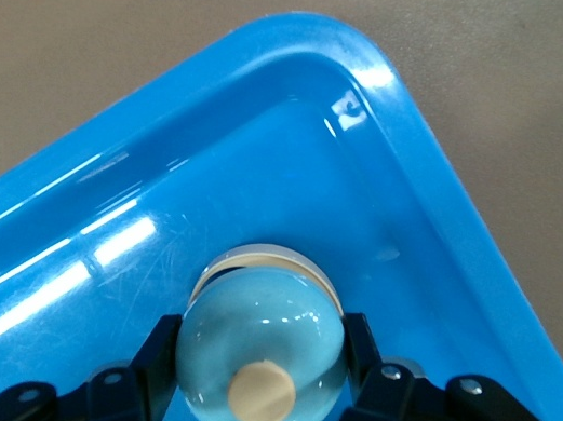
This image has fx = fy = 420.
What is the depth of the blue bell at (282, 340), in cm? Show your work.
True size ≈ 5.4 cm
Opposite edges: (177, 340), (344, 340)
Size in pixels = 344 − 177 = 167 px
Depth = focal length × true size / size in pixels = 420 × 5.4 / 167 = 13.6 cm
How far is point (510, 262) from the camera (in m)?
0.164
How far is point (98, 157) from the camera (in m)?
0.131
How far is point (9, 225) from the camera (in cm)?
13.8
